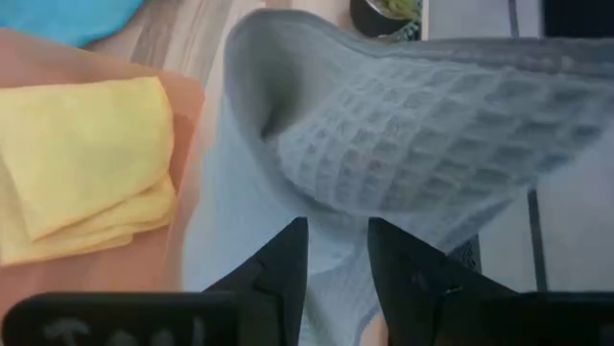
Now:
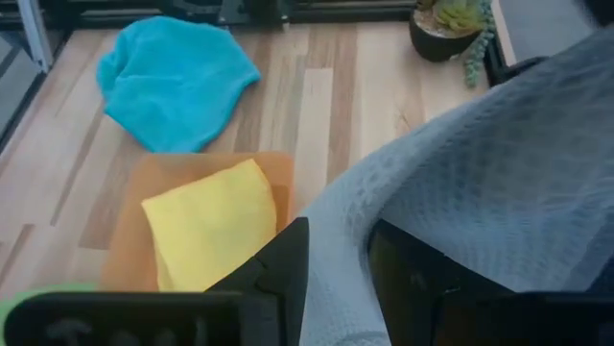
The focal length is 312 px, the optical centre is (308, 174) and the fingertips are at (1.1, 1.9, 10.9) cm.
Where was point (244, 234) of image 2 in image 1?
[130, 162]
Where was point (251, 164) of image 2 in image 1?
[154, 83]
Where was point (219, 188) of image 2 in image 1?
[105, 100]
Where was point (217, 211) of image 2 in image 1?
[96, 128]
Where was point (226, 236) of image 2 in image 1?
[106, 159]
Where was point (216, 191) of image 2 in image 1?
[100, 103]
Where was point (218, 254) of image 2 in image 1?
[91, 179]
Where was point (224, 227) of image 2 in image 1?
[104, 148]
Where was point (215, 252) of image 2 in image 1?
[87, 175]
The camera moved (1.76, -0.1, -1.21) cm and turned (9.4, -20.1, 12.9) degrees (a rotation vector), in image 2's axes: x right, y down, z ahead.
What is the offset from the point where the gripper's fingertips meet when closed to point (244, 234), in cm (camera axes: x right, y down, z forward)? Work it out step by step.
Same point in image 1: (130, 162)
Lens distortion: small, but the parallax is too slight for a reliable depth
Estimated depth ≈ 33.4 cm
Right of the camera = (x − centre x) × depth ÷ focal length = (244 − 308) × 33.4 ÷ 312 = -6.9 cm
Down from the camera = (y − centre y) × depth ÷ focal length = (234 − 174) × 33.4 ÷ 312 = 6.4 cm
Offset = (right, down, depth) − fingertips = (-6.9, 6.4, 33.4) − (1.1, 1.9, 10.9) = (-8.0, 4.5, 22.5) cm
Between the fingers? no
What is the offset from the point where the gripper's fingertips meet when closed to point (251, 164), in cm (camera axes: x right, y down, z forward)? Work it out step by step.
Same point in image 1: (154, 83)
Lens distortion: small, but the parallax is too slight for a reliable depth
Estimated depth ≈ 34.5 cm
Right of the camera = (x − centre x) × depth ÷ focal length = (251 − 308) × 34.5 ÷ 312 = -6.3 cm
Down from the camera = (y − centre y) × depth ÷ focal length = (164 − 174) × 34.5 ÷ 312 = -1.1 cm
Offset = (right, down, depth) − fingertips = (-6.3, -1.1, 34.5) − (1.1, 1.9, 10.9) = (-7.4, -3.0, 23.6) cm
Between the fingers? no
